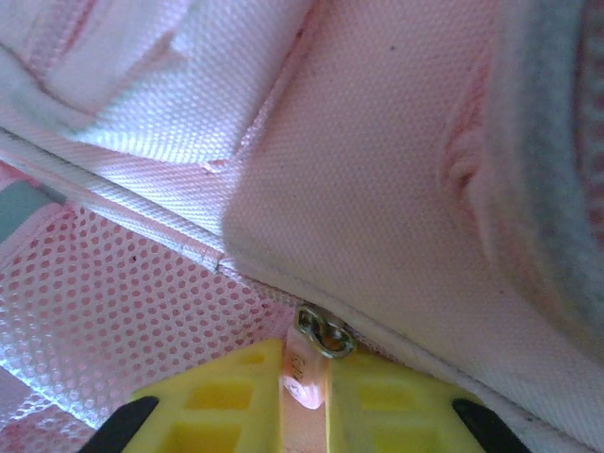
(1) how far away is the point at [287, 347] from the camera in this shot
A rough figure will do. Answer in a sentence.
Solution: The camera is separated from the point at [287, 347] by 0.08 m.
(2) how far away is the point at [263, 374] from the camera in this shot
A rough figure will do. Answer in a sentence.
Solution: The camera is separated from the point at [263, 374] by 0.07 m.
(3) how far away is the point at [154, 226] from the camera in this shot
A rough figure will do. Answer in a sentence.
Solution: The camera is separated from the point at [154, 226] by 0.09 m.
